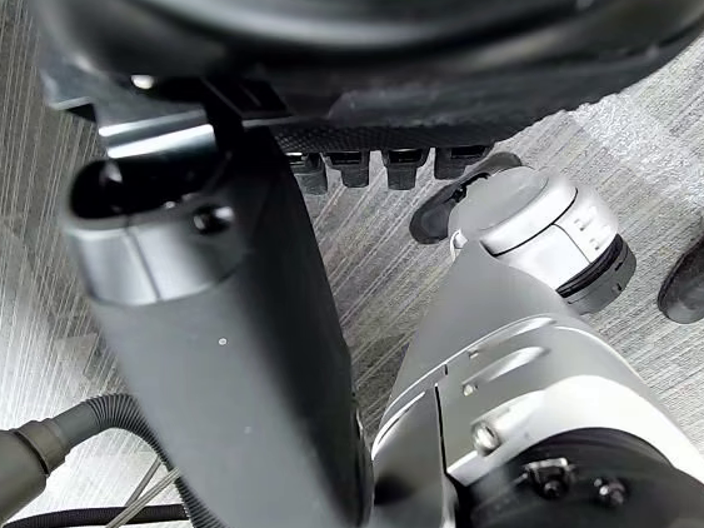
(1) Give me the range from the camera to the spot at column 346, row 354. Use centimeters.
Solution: The spot at column 346, row 354 sits about 9.8 centimeters away.
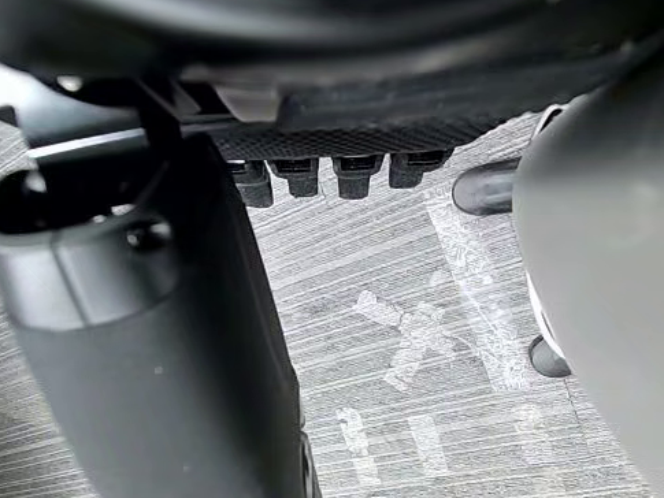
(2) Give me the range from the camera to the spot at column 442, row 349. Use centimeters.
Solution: The spot at column 442, row 349 sits about 66.5 centimeters away.
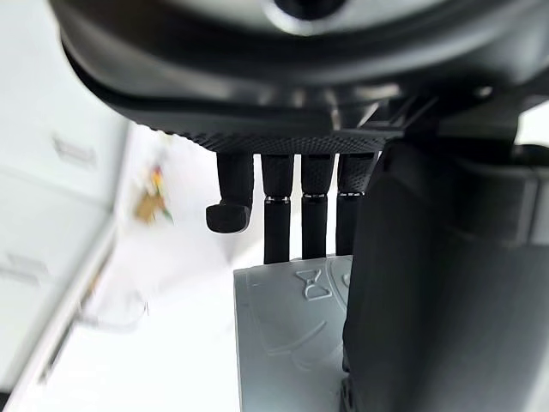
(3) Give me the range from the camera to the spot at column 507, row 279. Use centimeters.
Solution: The spot at column 507, row 279 sits about 3.8 centimeters away.
